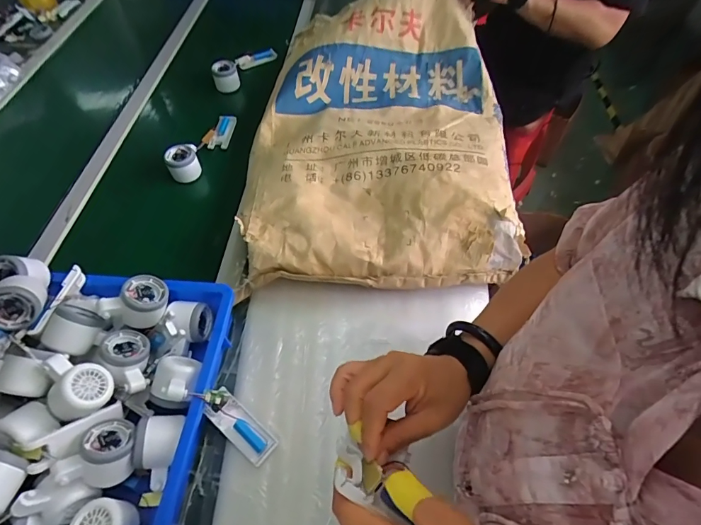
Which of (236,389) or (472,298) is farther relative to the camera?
(472,298)

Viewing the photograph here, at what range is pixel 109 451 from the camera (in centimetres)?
46.0

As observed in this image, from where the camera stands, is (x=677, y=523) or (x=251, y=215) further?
(x=251, y=215)

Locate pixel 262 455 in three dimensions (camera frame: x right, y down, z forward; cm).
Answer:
(-11.2, 24.5, 51.7)

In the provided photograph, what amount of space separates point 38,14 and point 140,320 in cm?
120.2

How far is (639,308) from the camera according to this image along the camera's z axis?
246mm

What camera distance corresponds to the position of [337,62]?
80.6 centimetres

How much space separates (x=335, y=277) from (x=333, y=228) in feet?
0.24

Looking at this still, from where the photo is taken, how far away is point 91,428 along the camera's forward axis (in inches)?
18.94

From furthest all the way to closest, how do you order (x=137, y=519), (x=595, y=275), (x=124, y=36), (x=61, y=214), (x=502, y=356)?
(x=124, y=36)
(x=61, y=214)
(x=137, y=519)
(x=502, y=356)
(x=595, y=275)

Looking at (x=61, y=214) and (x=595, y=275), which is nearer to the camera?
(x=595, y=275)

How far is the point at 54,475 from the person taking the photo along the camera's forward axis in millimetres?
449

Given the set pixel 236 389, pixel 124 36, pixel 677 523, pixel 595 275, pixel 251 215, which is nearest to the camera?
pixel 677 523

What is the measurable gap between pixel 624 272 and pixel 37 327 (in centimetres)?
64.0

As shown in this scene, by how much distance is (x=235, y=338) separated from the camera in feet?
2.03

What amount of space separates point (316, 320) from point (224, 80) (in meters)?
0.67

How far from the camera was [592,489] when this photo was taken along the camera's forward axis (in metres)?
0.24

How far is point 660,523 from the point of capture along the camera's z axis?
0.20 metres

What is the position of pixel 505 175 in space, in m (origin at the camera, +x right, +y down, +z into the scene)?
(0.267, -0.149, 0.701)

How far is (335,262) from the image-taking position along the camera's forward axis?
24.20 inches

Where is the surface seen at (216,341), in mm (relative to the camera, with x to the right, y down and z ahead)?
(-183, 108, 557)

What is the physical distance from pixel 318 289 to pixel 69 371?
336 millimetres
